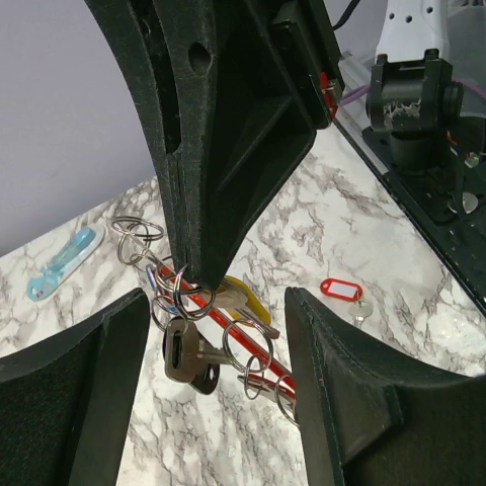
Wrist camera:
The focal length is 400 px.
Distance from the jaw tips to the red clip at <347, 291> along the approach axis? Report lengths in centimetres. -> About 16.2 cm
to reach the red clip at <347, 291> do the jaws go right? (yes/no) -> Yes
